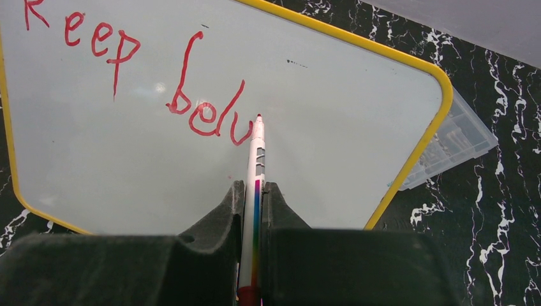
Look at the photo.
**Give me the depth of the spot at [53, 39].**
approx. 8.6 inches

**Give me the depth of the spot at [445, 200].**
approx. 16.4 inches

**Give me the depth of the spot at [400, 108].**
approx. 7.5 inches

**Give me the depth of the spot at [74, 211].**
approx. 11.3 inches

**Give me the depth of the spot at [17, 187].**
approx. 11.3 inches

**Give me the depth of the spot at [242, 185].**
approx. 5.3 inches

